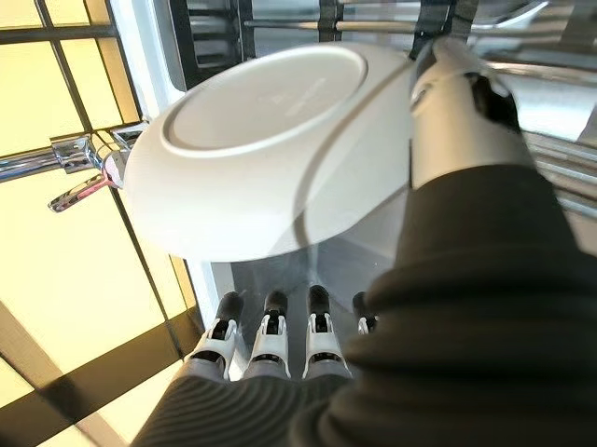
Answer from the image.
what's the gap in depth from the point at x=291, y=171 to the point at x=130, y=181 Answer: 0.038 metres
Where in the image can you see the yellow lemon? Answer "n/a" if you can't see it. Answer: n/a
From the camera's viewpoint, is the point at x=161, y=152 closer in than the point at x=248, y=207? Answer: No
